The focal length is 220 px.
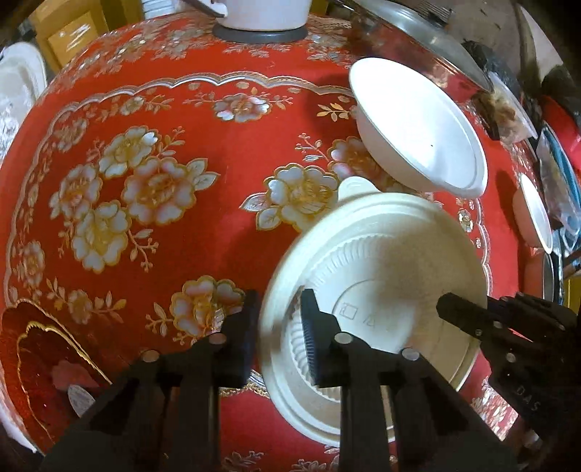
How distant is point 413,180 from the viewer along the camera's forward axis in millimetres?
136

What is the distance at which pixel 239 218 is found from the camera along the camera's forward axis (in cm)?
14.8

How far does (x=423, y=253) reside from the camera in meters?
0.126

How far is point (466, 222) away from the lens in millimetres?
177

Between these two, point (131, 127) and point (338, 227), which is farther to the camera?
point (131, 127)

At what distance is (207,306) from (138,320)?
2.07 inches

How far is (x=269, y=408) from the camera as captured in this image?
0.120m

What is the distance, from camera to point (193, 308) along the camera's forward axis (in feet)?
0.430

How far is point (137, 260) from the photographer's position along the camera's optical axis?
133mm

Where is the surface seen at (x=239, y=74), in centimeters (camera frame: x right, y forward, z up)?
(-4.1, 18.5, 17.0)

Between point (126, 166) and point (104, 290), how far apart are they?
0.101 m

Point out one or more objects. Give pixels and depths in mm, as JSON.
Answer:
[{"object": "red floral worktop", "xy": [145, 236], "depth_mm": 137}]

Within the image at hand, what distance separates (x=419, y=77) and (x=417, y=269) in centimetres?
19.6

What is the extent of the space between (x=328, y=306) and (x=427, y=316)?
78 millimetres

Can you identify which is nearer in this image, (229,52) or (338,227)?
(338,227)

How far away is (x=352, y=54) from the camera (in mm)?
225

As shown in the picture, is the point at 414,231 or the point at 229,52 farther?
the point at 229,52

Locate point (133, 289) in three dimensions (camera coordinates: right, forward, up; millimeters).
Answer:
(-101, 128, -35)
